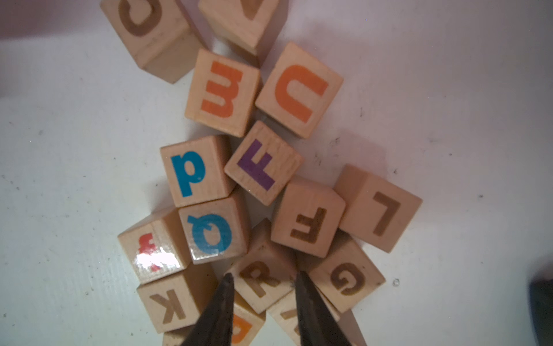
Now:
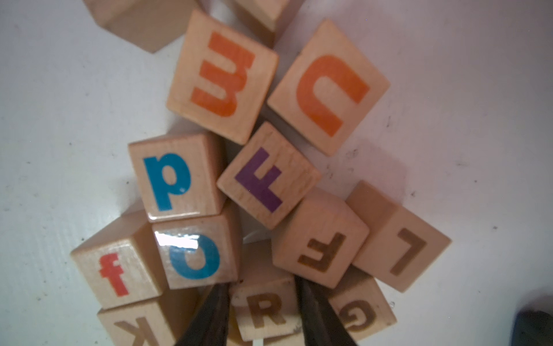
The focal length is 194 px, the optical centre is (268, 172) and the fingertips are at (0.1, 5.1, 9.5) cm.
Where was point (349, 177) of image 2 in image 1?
[335, 162]
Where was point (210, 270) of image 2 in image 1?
[225, 245]
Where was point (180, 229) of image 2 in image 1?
[199, 211]
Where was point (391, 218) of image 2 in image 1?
[365, 184]
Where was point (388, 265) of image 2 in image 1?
[370, 227]
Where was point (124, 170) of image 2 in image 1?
[154, 175]
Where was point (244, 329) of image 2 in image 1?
[251, 299]
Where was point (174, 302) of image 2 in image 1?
[197, 281]
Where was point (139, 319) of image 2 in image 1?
[169, 291]
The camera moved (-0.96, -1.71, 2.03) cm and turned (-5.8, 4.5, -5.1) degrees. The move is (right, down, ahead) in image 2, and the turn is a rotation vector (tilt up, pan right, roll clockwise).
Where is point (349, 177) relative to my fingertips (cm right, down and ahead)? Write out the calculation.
Match in image 1: (335, 162)
Lens distortion: small
Without the rotation = (335, 162) rotated by (5.8, -4.5, 5.1) degrees = (320, 148)
Parallax in x = 320 - 349 = -29 px
Pixels from centre = 320 - 268 = 52 px
Depth = (focal length * move right - pixels from centre * move ahead) / parallax = (194 * (-0.96) - 52 * 2.03) / (-29) = (-186.24 - 105.56) / (-29) = -291.8 / (-29) = 10.1 cm
Right of the camera = (x - centre x) * depth / focal length = (349 - 268) * 10.1 / 194 = 4.2 cm
Down from the camera = (y - centre y) * depth / focal length = (177 - 172) * 10.1 / 194 = 0.3 cm
Offset = (right, down, depth) - fingertips = (4.2, 0.3, 10.1) - (0.1, 5.1, 9.5) = (4.1, -4.8, 0.6) cm
Between the fingers? no
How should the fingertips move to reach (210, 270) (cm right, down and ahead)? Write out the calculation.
Match in image 1: (225, 245)
Lens distortion: small
Without the rotation = (225, 245) rotated by (5.8, -4.5, 5.1) degrees = (205, 220)
Parallax in y = 220 - 270 = -50 px
Pixels from centre = 220 - 172 = 48 px
Depth = (focal length * move down - pixels from centre * move ahead) / parallax = (194 * (-1.71) - 48 * 2.03) / (-50) = (-331.74 - 97.44) / (-50) = -429.18 / (-50) = 8.6 cm
Right of the camera: about -2.5 cm
Down from the camera: about 4.0 cm
Offset = (right, down, depth) - fingertips = (-2.5, 4.0, 8.6) - (0.1, 5.1, 9.5) = (-2.6, -1.1, -0.9) cm
Between the fingers? maybe
